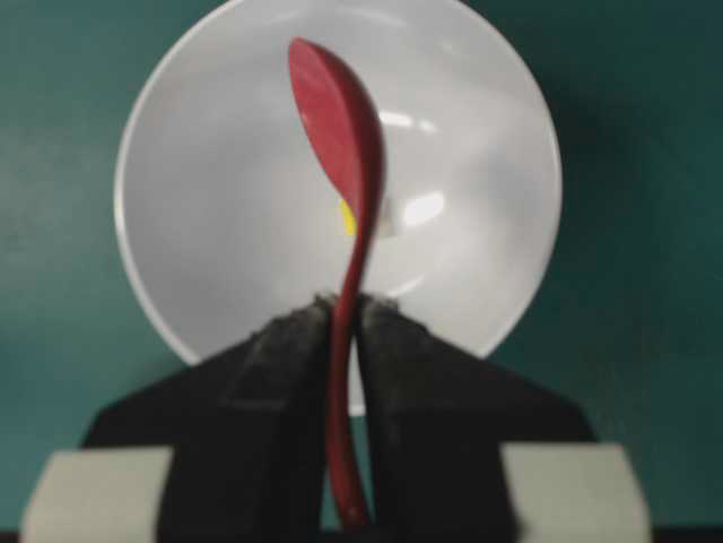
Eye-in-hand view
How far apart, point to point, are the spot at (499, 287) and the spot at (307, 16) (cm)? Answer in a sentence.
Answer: The actual distance between the spot at (499, 287) and the spot at (307, 16) is close to 11.5 cm.
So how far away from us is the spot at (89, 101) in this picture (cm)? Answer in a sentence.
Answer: Measured from the camera, the spot at (89, 101) is 32.5 cm away.
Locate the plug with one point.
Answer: I don't see any plug in this image.
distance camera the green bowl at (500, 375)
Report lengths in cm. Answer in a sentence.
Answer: I can't find the green bowl in this picture.
